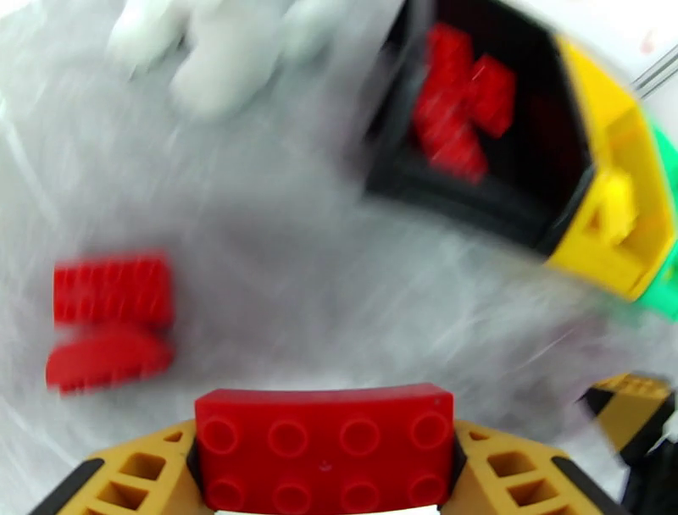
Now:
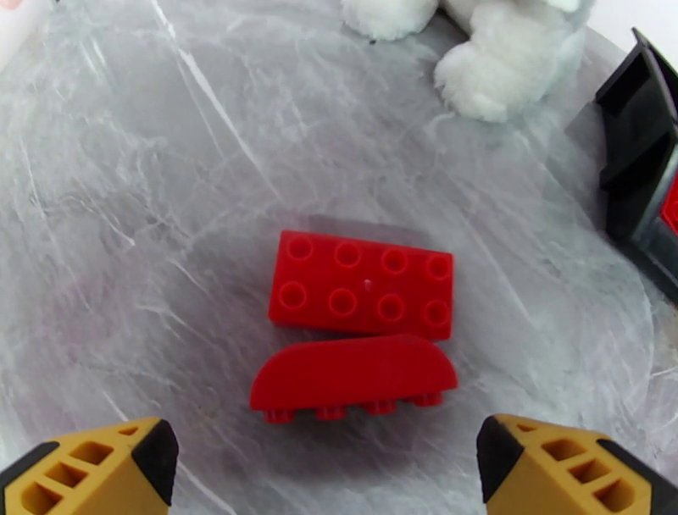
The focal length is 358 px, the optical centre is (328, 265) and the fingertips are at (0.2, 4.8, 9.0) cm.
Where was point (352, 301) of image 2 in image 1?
[91, 306]
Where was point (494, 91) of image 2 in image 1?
[208, 93]
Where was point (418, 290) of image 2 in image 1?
[130, 288]
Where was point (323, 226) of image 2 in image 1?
[90, 249]
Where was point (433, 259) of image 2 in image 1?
[139, 265]
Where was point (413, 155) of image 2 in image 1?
[150, 174]
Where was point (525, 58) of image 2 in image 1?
[221, 57]
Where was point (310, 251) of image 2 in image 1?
[65, 278]
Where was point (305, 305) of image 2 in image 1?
[68, 314]
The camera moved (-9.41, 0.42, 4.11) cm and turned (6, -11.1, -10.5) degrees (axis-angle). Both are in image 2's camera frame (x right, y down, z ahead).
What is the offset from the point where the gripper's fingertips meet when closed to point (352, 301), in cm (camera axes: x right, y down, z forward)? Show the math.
Match in image 1: (91, 306)
Lens distortion: too large to triangulate
Estimated depth ≈ 11.5 cm
Right of the camera = (x − centre x) × depth / focal length = (352 − 328) × 11.5 / 358 = 0.8 cm
Down from the camera = (y − centre y) × depth / focal length = (301 − 265) × 11.5 / 358 = 1.2 cm
From the fingertips = (right, down, depth) − fingertips = (0.8, 1.2, 11.5) − (0.2, 4.8, 9.0) = (0.6, -3.6, 2.5) cm
Between the fingers? no
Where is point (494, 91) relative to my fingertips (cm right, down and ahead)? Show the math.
Match in image 1: (208, 93)
Lens distortion: too large to triangulate
Estimated depth ≈ 14.5 cm
Right of the camera ≈ 8.2 cm
Down from the camera ≈ -8.6 cm
From the fingertips = (right, down, depth) − fingertips = (8.2, -8.6, 14.5) − (0.2, 4.8, 9.0) = (8.0, -13.4, 5.5) cm
Between the fingers? no
